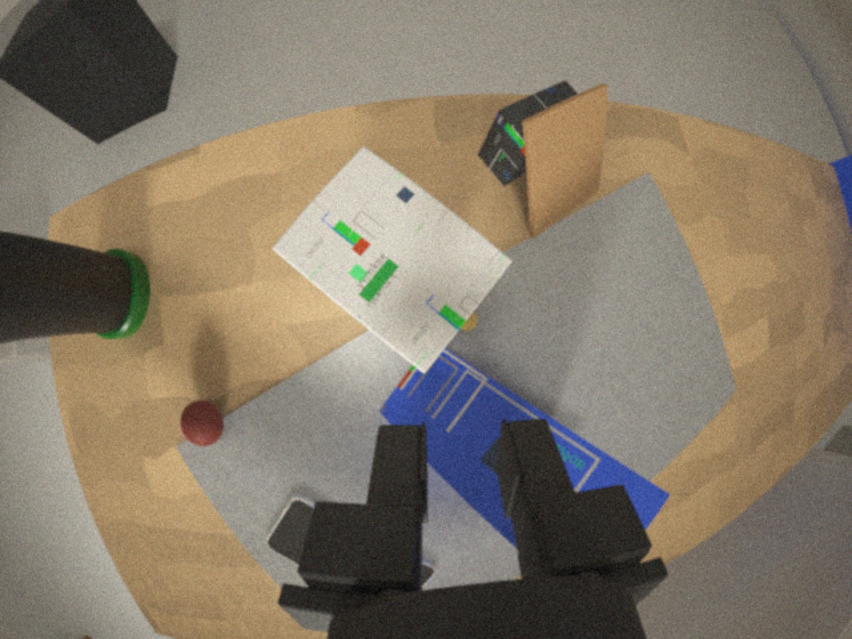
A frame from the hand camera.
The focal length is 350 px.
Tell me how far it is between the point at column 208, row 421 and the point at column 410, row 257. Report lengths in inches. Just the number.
8.8

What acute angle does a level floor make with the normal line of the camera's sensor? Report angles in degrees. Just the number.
85

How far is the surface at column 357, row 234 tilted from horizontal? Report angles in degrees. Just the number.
0

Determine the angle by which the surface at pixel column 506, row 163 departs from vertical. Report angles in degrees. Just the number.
0

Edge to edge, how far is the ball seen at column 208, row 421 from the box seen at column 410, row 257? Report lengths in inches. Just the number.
5.7

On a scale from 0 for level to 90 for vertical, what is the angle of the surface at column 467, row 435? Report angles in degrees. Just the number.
50

